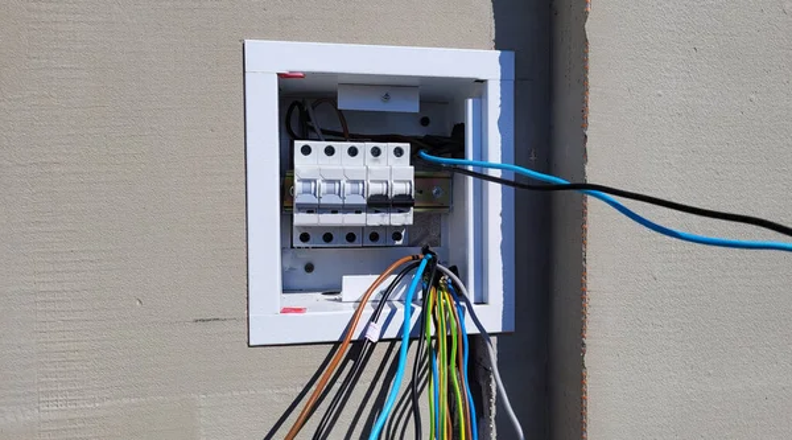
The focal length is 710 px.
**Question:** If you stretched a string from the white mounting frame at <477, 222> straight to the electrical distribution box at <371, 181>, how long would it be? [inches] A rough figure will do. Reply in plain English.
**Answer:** Straight-line distance, the white mounting frame at <477, 222> to the electrical distribution box at <371, 181>: 3 inches.

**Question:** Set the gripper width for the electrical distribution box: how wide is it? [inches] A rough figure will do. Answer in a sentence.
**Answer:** Width-wise, the electrical distribution box comes in at 9 inches.

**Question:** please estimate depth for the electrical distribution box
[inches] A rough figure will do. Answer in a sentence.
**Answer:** From where the picture was taken, the electrical distribution box is about 21 inches away.

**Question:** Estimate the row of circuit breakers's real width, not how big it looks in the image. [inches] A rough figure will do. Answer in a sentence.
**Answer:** The row of circuit breakers measures 4 inches across.

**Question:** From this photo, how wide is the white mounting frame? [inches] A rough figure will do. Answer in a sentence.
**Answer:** The white mounting frame has a width of 9 inches.

